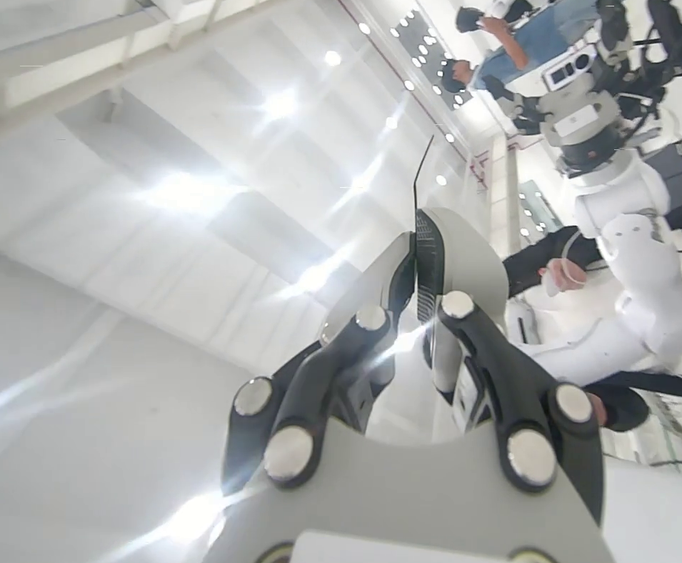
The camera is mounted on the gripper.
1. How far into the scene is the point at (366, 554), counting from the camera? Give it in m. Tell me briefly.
The point at (366, 554) is at a depth of 0.052 meters.
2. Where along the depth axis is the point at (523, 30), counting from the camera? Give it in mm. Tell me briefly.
The range from the camera to the point at (523, 30) is 1681 millimeters.
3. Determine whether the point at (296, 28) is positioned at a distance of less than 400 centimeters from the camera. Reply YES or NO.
NO
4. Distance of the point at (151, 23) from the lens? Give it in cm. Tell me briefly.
The point at (151, 23) sits 415.0 centimeters from the camera.
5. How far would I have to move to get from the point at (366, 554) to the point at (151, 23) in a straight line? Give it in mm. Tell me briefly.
The Euclidean distance from the point at (366, 554) to the point at (151, 23) measures 5750 millimeters.
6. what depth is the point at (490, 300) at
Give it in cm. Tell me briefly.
The camera is separated from the point at (490, 300) by 9.3 centimeters.
